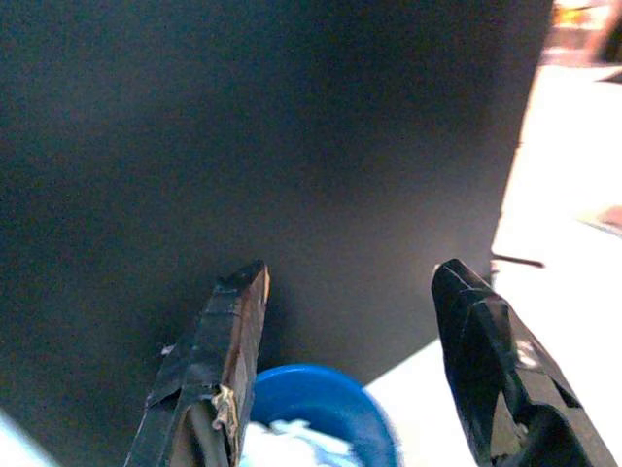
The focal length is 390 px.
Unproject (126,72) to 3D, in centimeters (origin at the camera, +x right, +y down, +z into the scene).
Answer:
(-16.0, -13.7, 34.0)

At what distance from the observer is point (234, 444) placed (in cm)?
6.9

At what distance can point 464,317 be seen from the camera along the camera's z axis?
0.083 meters

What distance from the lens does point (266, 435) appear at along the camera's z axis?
576 millimetres

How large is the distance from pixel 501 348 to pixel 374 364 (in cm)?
81.5

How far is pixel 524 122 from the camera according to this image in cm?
72.9

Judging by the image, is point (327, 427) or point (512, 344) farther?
point (327, 427)

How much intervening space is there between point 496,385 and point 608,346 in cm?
109.8

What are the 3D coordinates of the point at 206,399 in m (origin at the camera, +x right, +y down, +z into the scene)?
(-0.017, 0.027, 0.063)

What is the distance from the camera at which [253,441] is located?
557 mm

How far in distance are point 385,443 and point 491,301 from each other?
57.1 cm

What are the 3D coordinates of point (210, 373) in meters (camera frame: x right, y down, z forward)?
(-0.017, 0.025, 0.067)

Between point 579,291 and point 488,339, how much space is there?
119.5 cm

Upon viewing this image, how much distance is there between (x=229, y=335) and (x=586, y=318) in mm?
1159

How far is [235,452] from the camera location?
0.070m

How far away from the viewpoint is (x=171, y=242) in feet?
1.439

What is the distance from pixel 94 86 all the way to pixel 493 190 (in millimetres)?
720

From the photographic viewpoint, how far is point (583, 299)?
1023 millimetres

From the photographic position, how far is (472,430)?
0.256 ft
